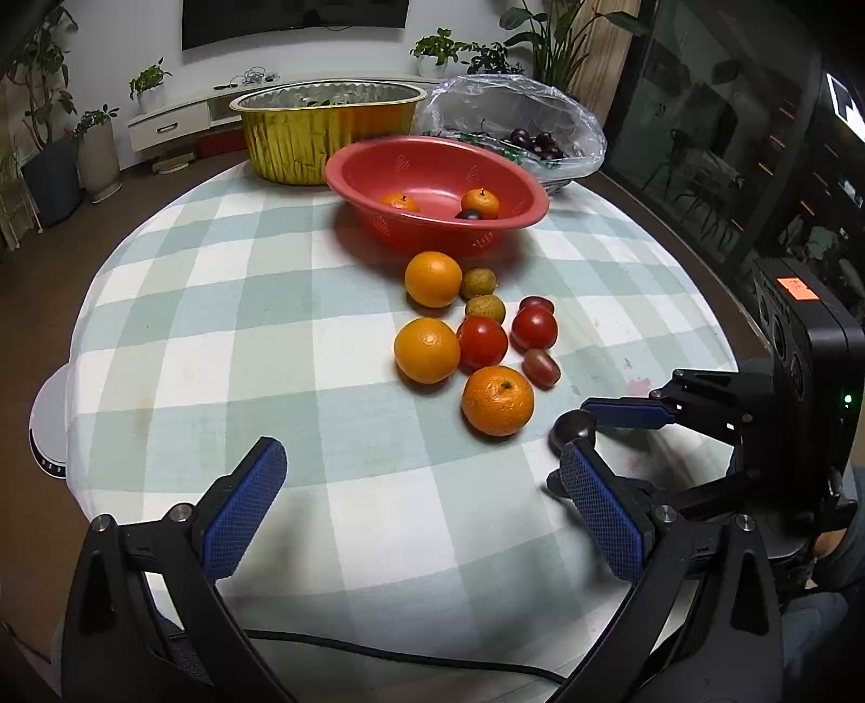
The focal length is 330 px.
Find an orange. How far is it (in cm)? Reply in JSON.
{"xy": [497, 393], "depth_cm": 16.4}
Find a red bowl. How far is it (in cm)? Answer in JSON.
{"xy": [431, 169], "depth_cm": 33.3}
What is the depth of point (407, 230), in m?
0.23
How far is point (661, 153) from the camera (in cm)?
184.8
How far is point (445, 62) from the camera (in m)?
1.43
